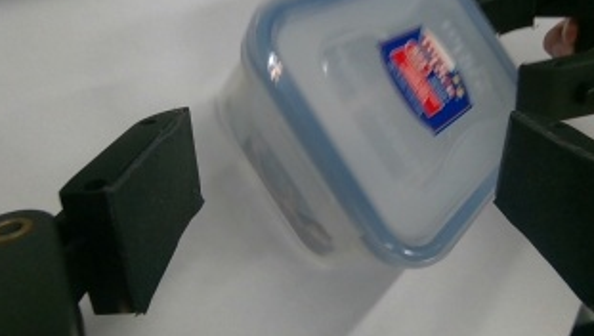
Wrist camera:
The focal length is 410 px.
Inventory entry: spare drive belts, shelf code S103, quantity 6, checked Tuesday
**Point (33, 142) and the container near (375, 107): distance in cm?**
10.2 cm

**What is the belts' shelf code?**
The shelf code is S103.

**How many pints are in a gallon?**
There are 8 pints in a gallon.

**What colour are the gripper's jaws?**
The gripper's jaws are black.

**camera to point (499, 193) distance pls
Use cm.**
10.4 cm

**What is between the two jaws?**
A clear plastic food container

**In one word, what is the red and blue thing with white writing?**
Label

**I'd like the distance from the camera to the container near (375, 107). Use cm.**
12.4 cm

